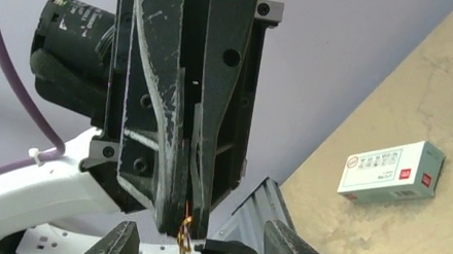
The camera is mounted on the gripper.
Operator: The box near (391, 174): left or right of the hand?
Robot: Right
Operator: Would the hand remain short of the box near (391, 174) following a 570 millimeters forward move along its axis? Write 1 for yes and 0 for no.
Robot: 0
